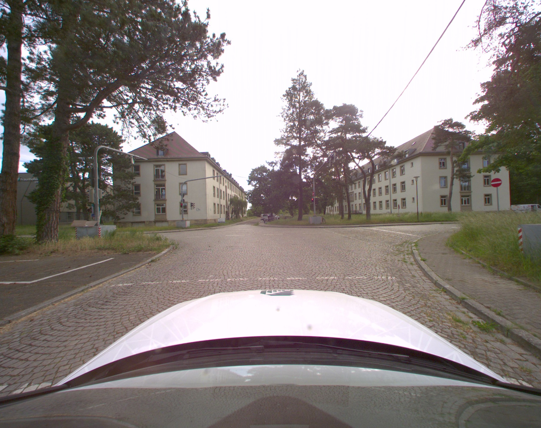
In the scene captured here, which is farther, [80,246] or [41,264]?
[80,246]

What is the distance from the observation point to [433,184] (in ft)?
124

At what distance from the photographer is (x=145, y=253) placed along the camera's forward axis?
8390 millimetres

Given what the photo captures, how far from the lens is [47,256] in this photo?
809 cm

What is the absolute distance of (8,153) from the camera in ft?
28.6

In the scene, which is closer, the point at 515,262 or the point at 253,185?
the point at 515,262

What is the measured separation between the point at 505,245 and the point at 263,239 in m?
9.85

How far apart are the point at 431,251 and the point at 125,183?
144 ft

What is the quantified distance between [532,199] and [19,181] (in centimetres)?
9500

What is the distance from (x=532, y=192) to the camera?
52.3 m

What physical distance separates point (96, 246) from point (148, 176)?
3141cm

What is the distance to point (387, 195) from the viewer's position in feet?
161

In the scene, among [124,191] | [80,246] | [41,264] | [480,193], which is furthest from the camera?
[480,193]

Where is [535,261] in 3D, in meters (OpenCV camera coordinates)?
(5.27, 0.97, 4.08)

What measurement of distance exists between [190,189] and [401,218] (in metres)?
33.3

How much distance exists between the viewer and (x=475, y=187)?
1492 inches

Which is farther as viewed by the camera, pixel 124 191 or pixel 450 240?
pixel 124 191

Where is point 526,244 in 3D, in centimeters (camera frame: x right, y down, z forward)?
(536, 67, 431)

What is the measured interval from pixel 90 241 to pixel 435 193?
48.4m

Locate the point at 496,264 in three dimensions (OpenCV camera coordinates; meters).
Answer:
(5.28, 1.20, 4.81)

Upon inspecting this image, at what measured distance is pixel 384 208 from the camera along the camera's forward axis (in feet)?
166

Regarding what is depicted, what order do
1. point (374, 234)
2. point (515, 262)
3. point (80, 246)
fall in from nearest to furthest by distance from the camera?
point (515, 262) → point (80, 246) → point (374, 234)

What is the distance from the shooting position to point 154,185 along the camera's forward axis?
1433 inches
